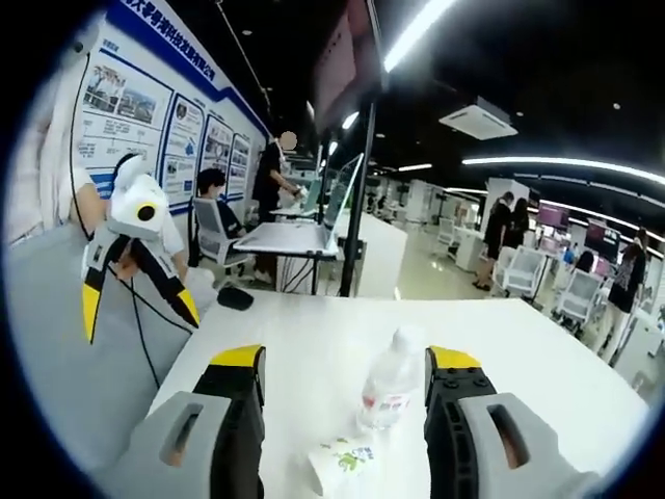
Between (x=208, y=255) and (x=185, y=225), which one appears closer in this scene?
(x=208, y=255)

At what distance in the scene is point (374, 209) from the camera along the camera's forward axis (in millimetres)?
5164

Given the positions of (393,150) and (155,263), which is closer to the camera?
(155,263)

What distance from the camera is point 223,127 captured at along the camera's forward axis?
2.36 metres

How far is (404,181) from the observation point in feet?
16.29

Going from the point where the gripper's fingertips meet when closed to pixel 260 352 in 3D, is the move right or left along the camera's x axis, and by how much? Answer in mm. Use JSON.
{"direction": "left", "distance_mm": 53}

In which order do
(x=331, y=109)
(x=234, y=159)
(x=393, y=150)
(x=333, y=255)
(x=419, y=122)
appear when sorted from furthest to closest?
1. (x=393, y=150)
2. (x=419, y=122)
3. (x=234, y=159)
4. (x=331, y=109)
5. (x=333, y=255)

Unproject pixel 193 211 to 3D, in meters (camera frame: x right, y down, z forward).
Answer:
(-1.296, -0.366, 1.555)

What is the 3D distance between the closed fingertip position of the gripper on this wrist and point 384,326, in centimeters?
41.4

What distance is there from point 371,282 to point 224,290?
1794 mm

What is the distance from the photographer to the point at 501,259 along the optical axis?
90.17 inches

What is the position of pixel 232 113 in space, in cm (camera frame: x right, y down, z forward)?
(-165.3, -208.2, 246.1)

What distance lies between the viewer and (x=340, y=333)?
46.5 cm

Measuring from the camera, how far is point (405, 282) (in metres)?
2.98

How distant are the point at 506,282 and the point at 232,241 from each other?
287.6 centimetres

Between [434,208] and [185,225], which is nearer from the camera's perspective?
[185,225]

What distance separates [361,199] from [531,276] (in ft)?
8.63

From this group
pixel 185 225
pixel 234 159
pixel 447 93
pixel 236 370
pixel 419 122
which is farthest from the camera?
pixel 419 122

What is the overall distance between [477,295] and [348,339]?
10.176ft

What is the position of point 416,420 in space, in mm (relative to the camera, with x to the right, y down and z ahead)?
(112, 256, 251)

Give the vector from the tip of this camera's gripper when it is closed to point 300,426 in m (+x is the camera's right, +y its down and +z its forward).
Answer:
(-0.070, 0.181, 0.099)

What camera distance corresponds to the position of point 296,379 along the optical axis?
0.31 m

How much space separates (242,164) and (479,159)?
15.988ft

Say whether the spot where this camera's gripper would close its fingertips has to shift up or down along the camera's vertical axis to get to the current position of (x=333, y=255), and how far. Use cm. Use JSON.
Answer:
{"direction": "up", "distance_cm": 5.2}

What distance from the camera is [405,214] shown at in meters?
5.11

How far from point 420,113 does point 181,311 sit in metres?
4.02

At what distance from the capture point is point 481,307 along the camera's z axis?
668 millimetres
